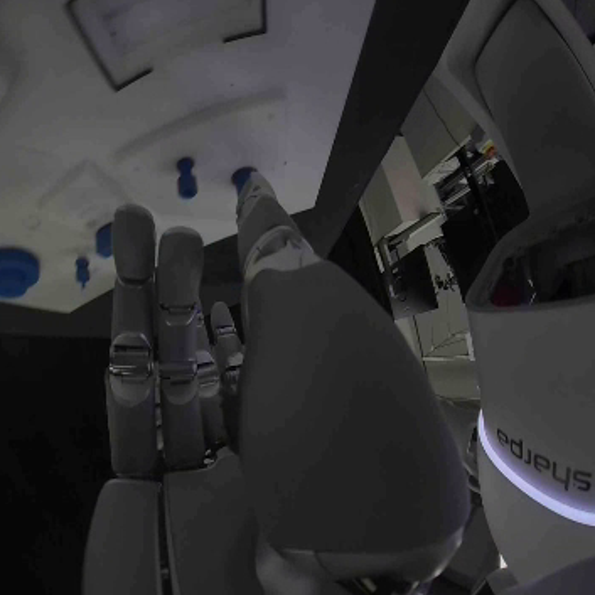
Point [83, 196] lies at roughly 11 cm from the camera.
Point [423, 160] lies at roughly 90 cm from the camera.
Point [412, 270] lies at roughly 139 cm from the camera.
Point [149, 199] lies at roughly 15 cm from the camera.
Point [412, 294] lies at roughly 139 cm from the camera.
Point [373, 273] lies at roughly 135 cm from the camera.
